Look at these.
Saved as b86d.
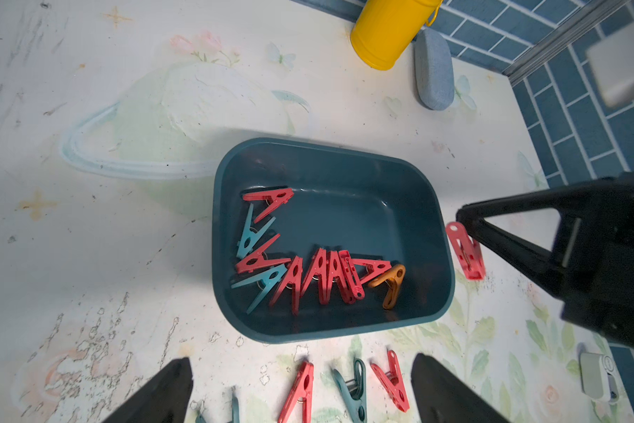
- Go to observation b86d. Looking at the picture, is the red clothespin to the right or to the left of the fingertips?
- Right
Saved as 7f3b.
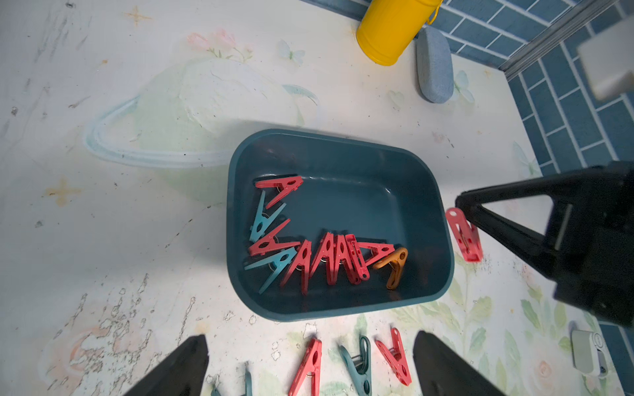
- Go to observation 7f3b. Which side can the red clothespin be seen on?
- Right
